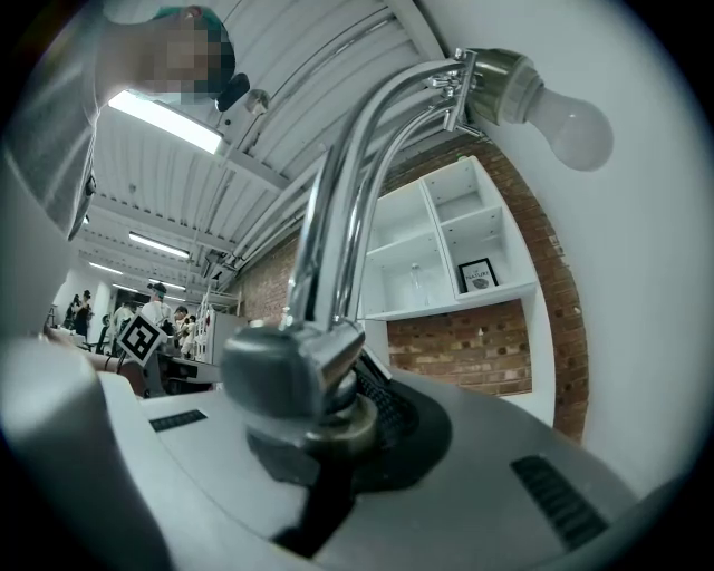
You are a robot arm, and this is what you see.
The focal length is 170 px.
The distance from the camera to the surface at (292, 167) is 1.6 metres.
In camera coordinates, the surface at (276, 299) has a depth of 2.0 metres.
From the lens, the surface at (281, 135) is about 1.2 metres away.
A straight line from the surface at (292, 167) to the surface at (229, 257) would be 2.1 metres long.
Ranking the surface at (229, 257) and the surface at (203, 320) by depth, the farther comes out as the surface at (229, 257).
